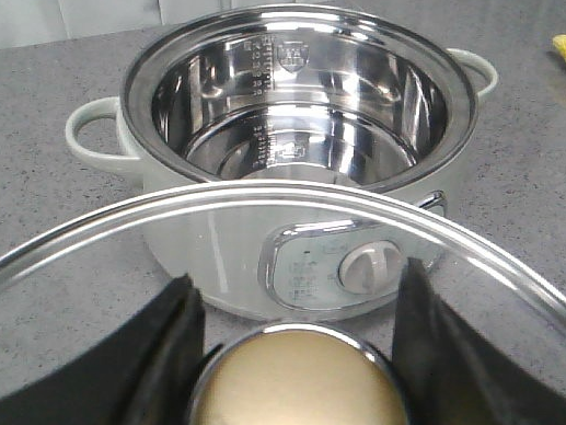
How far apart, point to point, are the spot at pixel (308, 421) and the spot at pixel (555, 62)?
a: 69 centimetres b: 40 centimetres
a
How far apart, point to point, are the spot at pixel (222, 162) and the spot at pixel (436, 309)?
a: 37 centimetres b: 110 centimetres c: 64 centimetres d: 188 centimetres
a
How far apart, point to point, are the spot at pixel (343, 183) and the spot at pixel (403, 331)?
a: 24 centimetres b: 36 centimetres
b
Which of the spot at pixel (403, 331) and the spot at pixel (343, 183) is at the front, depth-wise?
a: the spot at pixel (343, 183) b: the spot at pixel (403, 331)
b
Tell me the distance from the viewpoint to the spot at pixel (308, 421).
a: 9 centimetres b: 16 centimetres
a
